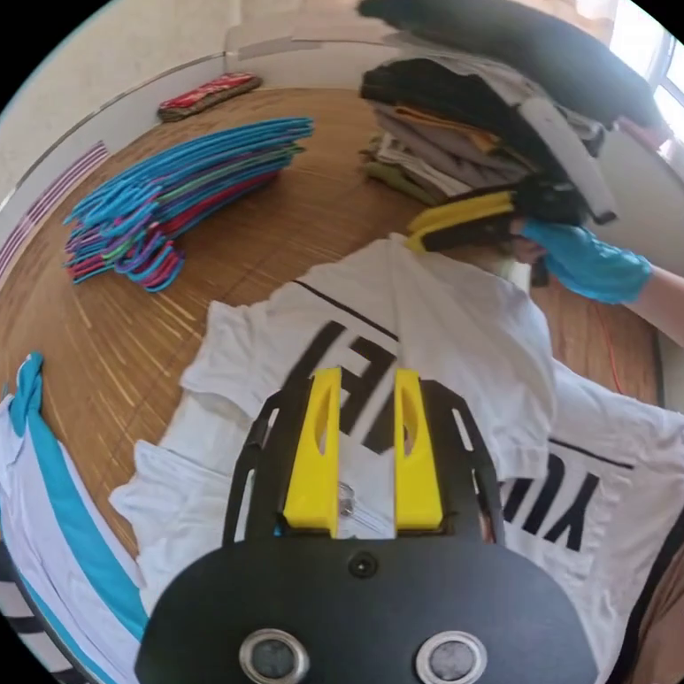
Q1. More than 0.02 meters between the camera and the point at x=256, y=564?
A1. Yes.

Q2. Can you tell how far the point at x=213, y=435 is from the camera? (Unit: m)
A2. The estimated depth of the point at x=213, y=435 from the camera is 0.190 meters.

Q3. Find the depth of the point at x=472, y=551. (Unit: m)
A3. From the lens, the point at x=472, y=551 is about 0.038 meters away.

